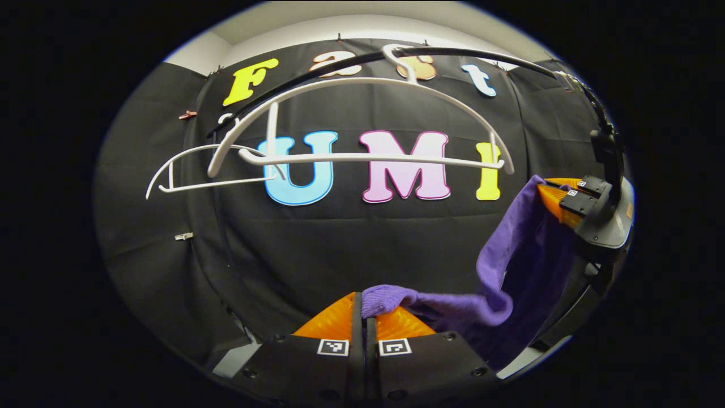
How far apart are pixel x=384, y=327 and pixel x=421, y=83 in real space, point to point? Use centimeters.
90.9 cm
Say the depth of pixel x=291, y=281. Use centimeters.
72.5 cm
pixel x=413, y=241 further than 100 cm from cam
nope
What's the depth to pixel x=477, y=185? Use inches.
24.3 in
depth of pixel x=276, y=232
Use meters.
0.666 m
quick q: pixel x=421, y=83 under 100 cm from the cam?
yep
